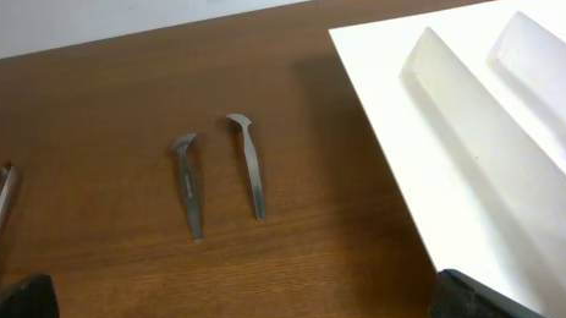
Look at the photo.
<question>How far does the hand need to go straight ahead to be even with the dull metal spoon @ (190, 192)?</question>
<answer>About 8.2 inches along the axis.</answer>
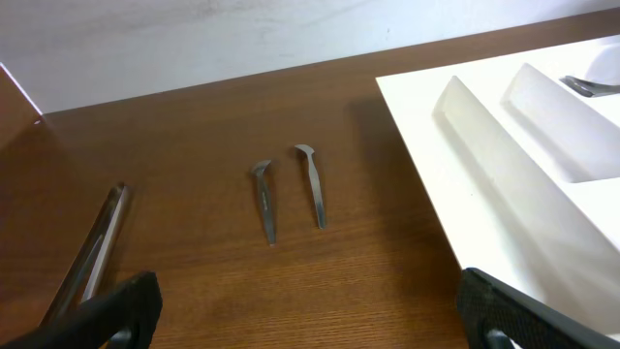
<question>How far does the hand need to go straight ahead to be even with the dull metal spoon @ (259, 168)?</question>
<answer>About 10.6 inches along the axis.</answer>
